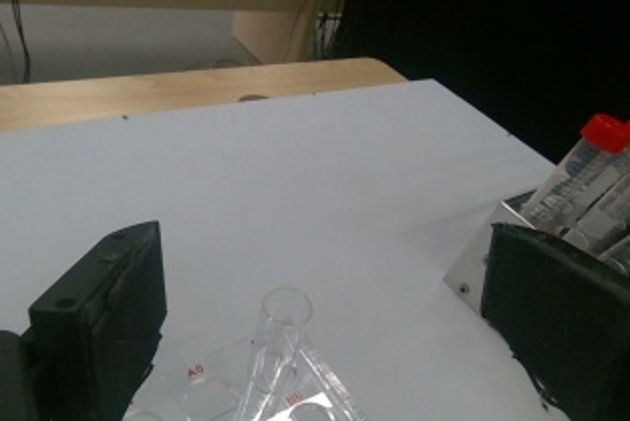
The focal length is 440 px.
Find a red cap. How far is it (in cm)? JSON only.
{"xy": [610, 135], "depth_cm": 21.5}
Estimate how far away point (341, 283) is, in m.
0.28
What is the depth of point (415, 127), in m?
0.46
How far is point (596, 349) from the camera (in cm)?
6.9
